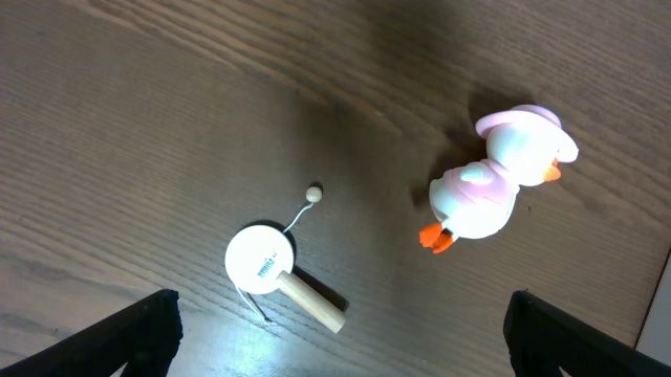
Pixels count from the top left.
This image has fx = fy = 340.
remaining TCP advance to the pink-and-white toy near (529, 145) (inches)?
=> Around 5.6 in.
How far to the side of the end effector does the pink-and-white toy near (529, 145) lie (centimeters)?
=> 12.6 cm to the right.
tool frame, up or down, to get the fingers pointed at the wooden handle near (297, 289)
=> Down.
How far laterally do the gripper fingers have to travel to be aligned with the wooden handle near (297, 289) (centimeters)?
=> 2.9 cm to the left.
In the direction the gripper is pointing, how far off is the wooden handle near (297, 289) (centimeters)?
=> Around 12.0 cm.
